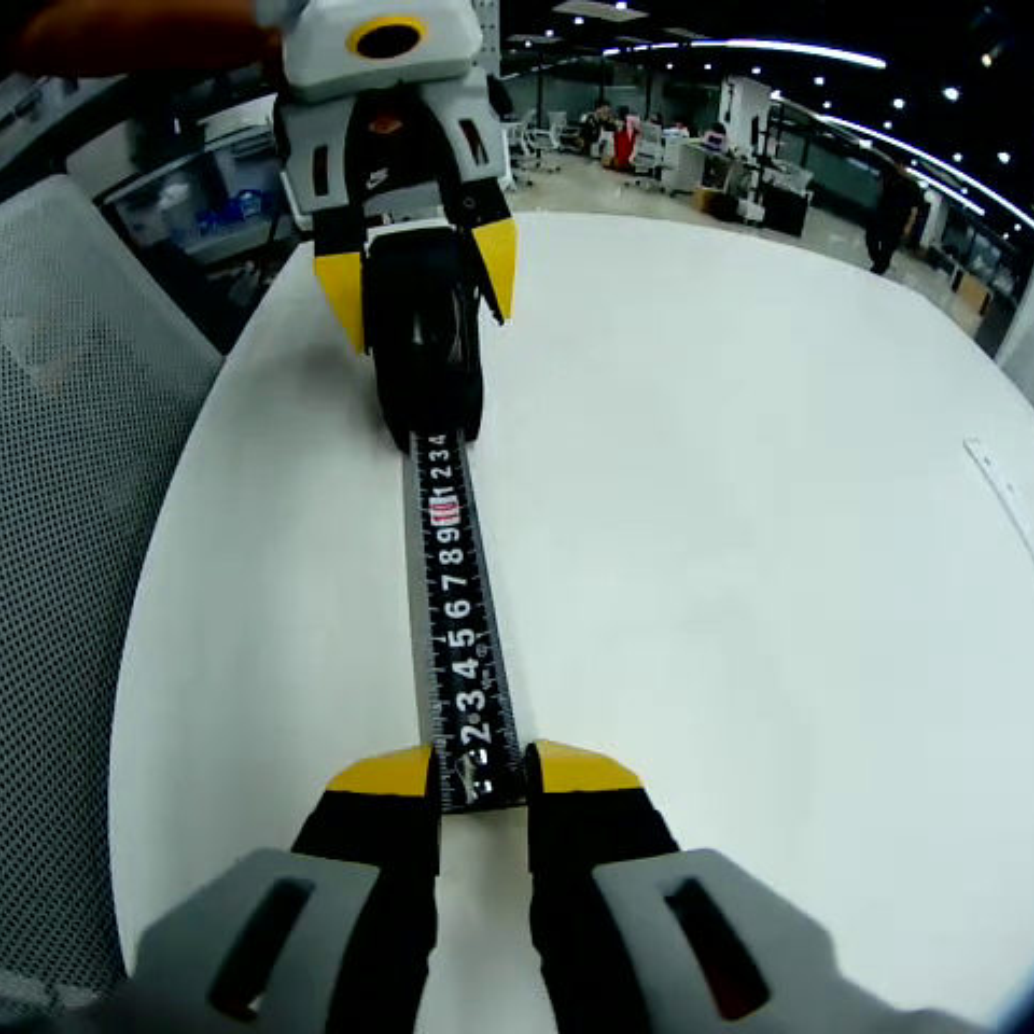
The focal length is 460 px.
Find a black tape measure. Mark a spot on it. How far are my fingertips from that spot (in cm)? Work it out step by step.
Where the fingertips would meet: at (499, 741), depth ≈ 12.5 cm
Black tape measure: at (477, 744), depth ≈ 11.5 cm
Forward = object depth − fingertip depth = 11.5 − 12.5 = -1.0 cm
Right of the fingertips ≈ -0.7 cm
Down from the fingertips ≈ -0.4 cm
Distance = √(forward² + right² + down²) = √((-1.0)² + (-0.7)² + (-0.4)²) = 1.3 cm
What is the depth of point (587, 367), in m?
0.241
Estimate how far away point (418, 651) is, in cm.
14.7
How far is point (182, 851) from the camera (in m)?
0.100
